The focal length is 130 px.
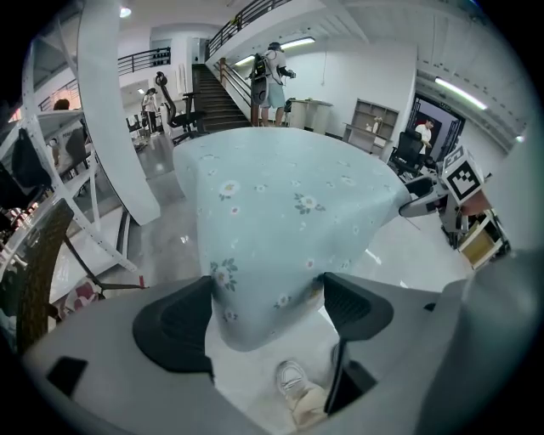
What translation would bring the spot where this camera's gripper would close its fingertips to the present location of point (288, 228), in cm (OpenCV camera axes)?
(0.4, -4.4, -2.6)

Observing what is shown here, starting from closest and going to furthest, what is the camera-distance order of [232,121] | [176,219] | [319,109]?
[176,219]
[319,109]
[232,121]

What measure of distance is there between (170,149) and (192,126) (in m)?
0.54

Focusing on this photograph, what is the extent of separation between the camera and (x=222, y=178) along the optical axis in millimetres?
111

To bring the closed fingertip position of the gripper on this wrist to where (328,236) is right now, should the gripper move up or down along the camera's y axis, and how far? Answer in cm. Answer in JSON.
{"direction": "up", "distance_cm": 3.7}

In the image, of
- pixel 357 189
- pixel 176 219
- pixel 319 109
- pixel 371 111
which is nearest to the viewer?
pixel 357 189

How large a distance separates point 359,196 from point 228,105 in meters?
4.06

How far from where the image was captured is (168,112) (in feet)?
3.90

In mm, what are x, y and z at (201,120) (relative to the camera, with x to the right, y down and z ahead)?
(-1370, -1865, 2004)

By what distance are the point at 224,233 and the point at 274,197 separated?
4.6 cm

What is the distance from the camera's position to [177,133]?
197.5cm

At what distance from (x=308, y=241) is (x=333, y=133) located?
3444mm

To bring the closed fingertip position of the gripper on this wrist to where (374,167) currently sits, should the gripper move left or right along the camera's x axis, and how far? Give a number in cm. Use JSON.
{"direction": "right", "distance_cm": 14.9}

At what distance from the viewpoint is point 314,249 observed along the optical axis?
0.267 ft

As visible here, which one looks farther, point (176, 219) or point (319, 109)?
point (319, 109)

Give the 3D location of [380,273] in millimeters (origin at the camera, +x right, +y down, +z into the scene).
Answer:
(744, 398, 666)

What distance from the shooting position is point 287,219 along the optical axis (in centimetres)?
8.8

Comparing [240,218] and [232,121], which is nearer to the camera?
[240,218]

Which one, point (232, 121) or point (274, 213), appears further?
point (232, 121)

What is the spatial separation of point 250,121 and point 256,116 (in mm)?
202

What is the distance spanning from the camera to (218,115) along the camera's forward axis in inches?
98.33

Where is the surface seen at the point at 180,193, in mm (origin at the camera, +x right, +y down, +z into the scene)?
(-870, -206, 1085)

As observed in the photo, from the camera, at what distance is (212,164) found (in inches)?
6.27

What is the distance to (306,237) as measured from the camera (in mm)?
82

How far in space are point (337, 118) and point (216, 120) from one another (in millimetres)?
2746

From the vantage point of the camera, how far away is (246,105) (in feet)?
8.79

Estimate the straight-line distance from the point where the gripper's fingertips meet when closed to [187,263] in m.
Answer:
0.81
